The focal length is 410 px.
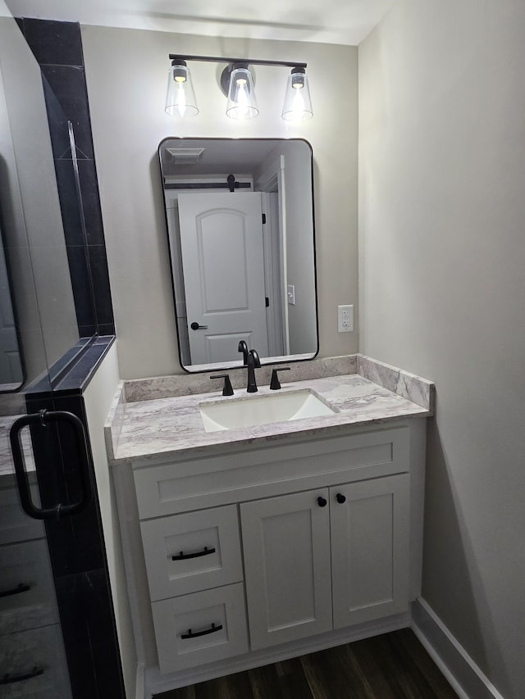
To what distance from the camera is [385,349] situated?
5.43ft

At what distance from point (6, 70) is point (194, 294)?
2.86ft

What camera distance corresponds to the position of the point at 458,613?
134 centimetres

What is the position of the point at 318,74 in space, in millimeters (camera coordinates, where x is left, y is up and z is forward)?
(-224, 1094, 1637)

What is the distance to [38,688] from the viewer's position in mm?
823

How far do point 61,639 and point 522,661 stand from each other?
3.90 ft

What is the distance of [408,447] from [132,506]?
36.4 inches

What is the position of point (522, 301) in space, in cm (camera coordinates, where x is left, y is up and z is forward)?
(-63, 12, 100)

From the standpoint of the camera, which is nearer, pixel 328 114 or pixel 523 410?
pixel 523 410

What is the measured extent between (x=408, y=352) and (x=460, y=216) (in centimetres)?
51

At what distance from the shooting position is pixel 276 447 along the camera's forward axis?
1.30 meters

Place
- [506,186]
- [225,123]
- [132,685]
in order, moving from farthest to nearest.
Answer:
[225,123]
[132,685]
[506,186]

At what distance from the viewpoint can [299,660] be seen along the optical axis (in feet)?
4.83

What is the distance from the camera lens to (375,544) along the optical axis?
1445mm

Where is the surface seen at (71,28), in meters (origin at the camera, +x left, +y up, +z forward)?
(0.65, 1.10, 1.41)

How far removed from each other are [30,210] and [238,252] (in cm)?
77

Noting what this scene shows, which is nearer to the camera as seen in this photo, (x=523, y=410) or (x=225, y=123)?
(x=523, y=410)

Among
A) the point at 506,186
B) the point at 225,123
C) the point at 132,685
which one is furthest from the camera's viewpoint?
the point at 225,123

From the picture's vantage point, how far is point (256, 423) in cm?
164

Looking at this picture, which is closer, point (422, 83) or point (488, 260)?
point (488, 260)

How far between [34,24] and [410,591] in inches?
94.4

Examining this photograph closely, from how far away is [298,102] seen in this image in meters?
1.54

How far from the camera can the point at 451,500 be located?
134 centimetres
